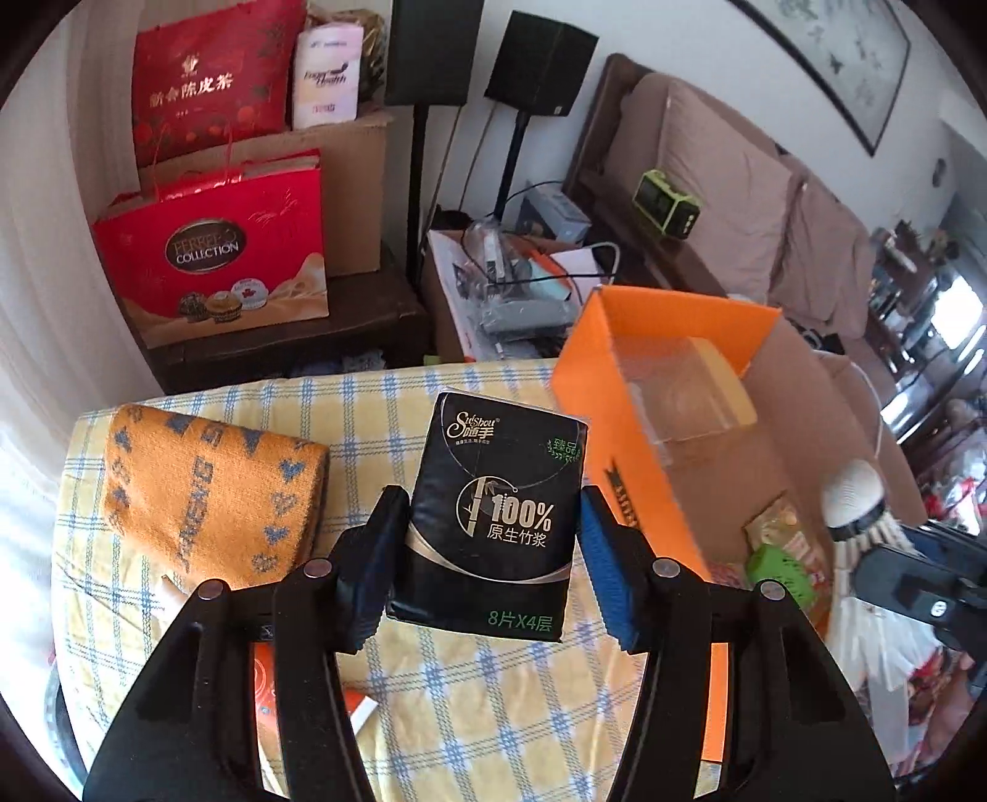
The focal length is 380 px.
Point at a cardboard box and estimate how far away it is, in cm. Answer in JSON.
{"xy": [351, 148], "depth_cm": 41.6}
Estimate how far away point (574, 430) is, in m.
0.122
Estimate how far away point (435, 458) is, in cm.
11.1
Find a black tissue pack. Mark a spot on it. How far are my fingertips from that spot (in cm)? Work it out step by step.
Where the fingertips would meet: pixel (490, 497), depth ≈ 13.1 cm
Black tissue pack: pixel (485, 561), depth ≈ 9.8 cm
Forward = object depth - fingertip depth = 9.8 - 13.1 = -3.3 cm
Right of the fingertips ≈ -0.1 cm
Down from the fingertips ≈ 1.0 cm
Straight-line distance = sqrt(forward^2 + right^2 + down^2) = sqrt((-3.3)^2 + (-0.1)^2 + 1.0^2) = 3.4 cm
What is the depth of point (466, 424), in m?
0.117
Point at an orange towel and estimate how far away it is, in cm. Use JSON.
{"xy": [207, 496], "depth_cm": 14.5}
